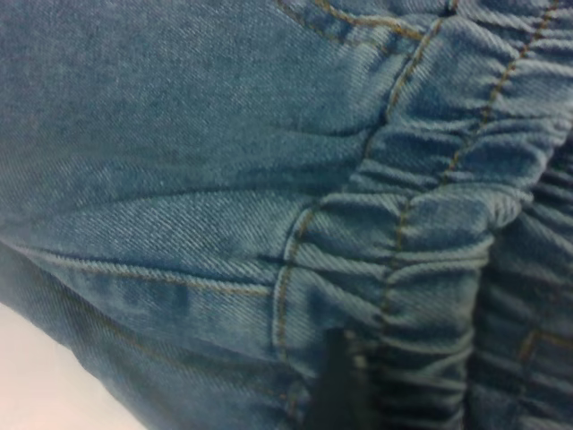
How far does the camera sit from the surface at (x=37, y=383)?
about 17.6 cm

